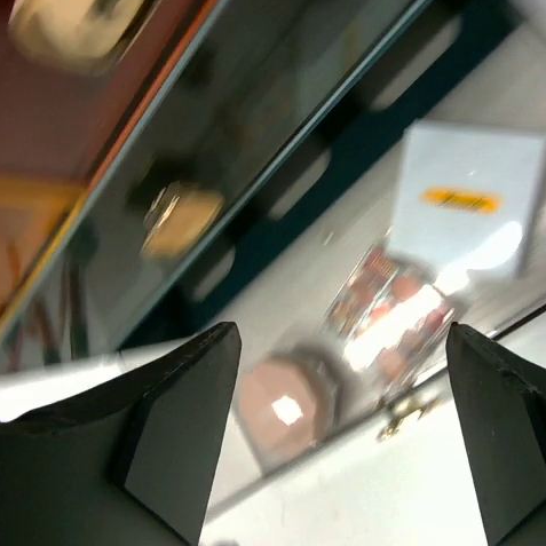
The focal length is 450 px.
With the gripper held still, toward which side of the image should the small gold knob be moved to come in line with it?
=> left
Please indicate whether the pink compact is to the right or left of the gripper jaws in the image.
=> left
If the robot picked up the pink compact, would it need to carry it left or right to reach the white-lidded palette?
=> right
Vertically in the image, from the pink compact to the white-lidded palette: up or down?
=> up
